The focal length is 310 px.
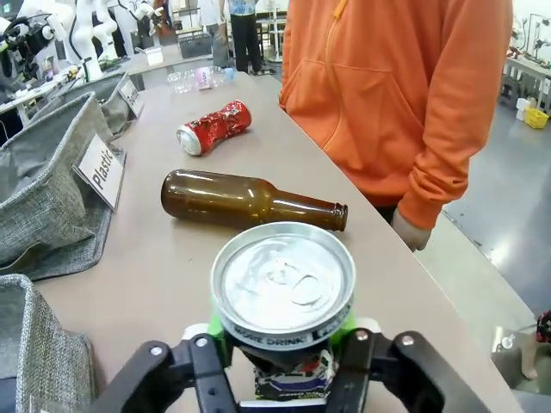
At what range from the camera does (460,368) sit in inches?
7.41

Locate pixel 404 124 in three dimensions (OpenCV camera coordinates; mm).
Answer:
(208, -148, 462)

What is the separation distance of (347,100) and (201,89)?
420mm

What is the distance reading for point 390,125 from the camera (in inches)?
18.52

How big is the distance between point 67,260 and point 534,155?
3336mm

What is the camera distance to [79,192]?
0.990 feet

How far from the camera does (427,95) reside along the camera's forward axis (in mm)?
422

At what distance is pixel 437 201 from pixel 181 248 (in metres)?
0.390

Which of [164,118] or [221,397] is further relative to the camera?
[164,118]

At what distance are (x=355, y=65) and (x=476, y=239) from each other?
144.1cm

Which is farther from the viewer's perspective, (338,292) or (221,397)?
(338,292)

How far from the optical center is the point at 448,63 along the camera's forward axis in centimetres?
35.7

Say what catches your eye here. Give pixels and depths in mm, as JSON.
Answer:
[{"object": "dark can", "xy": [282, 284], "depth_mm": 104}, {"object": "red can", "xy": [213, 127], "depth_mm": 462}]

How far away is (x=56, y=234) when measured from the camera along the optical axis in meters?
0.257

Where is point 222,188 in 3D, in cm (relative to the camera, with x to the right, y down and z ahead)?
(-5.4, -2.6, 30.6)

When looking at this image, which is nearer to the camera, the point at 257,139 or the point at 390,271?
the point at 390,271

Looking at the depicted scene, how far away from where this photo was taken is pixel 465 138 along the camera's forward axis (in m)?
0.393

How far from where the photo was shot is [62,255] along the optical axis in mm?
287
